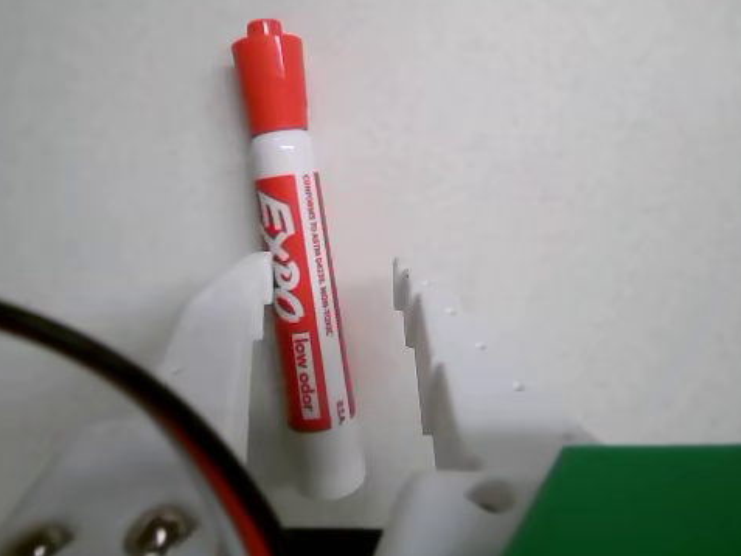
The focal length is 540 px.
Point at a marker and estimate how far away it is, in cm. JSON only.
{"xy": [267, 53], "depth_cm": 13.9}
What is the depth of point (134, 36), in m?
0.16
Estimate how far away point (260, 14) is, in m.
0.16
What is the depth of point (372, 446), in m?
0.16
